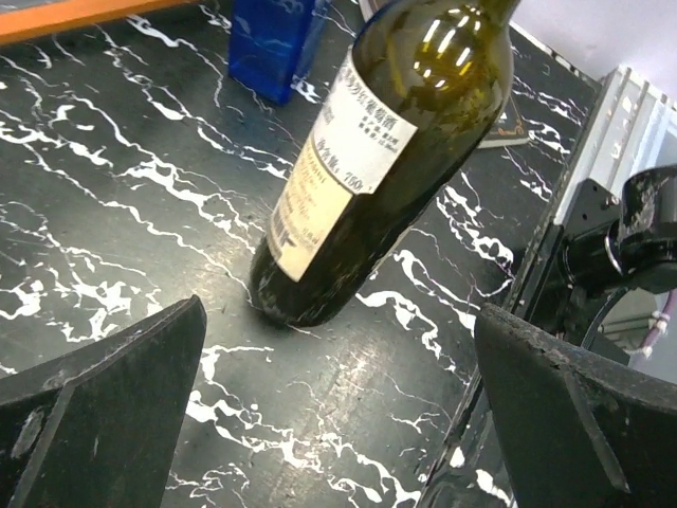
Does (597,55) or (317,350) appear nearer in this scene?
(317,350)

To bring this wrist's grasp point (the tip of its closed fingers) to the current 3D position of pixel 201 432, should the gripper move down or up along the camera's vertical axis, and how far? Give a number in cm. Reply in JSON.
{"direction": "down", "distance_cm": 10.6}

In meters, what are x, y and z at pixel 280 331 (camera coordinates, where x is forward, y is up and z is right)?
(0.356, -0.060, -0.045)

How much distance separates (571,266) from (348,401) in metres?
0.246

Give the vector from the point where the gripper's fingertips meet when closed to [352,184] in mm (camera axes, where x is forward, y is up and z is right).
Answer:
(64, 51, 8)

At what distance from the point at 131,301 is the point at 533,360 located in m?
0.301

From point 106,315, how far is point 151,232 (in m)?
0.070

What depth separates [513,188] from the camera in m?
0.464

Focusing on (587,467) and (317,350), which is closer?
(587,467)

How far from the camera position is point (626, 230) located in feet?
1.159

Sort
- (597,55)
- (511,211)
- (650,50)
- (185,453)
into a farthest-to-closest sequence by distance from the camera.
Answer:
(597,55) > (650,50) > (511,211) > (185,453)

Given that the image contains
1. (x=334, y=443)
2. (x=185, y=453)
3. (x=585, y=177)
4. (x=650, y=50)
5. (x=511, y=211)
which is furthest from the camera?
(x=650, y=50)

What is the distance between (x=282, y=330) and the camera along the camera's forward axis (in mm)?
356

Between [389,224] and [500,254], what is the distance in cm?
24.1

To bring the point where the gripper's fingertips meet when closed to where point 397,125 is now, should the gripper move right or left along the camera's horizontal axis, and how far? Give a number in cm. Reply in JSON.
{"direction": "right", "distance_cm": 2.5}

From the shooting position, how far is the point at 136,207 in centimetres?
35.3

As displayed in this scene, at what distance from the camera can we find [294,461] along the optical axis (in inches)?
13.01

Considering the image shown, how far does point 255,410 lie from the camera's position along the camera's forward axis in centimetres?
33.4

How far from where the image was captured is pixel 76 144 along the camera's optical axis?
1.164 feet

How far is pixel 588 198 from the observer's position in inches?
18.84

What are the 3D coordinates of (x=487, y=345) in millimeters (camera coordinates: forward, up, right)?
(137, -28, 45)

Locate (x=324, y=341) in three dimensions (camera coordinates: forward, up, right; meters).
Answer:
(0.363, -0.069, -0.011)

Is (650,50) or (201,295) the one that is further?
(650,50)

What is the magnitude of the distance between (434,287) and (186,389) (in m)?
0.298

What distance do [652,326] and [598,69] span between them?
1.087 ft

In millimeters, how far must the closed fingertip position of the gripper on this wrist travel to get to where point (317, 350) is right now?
218

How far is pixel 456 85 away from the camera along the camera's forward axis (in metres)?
0.180
